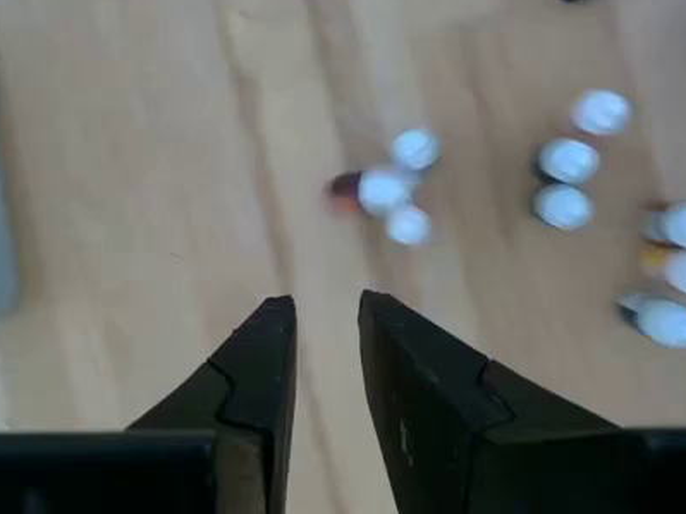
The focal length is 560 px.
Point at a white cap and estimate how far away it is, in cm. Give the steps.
Position in the image: (566, 159)
Edge pixels: (540, 151), (596, 170)
Size in the image = √((596 − 540)² + (170 − 151)²) = 59 px
Physical size ≈ 2.4 cm
Distance = focal length × physical size ÷ size in the image = 560 × 2.4 ÷ 59 = 22.8 cm
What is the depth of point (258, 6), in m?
0.293
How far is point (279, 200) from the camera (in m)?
0.295
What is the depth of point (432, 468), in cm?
7.1
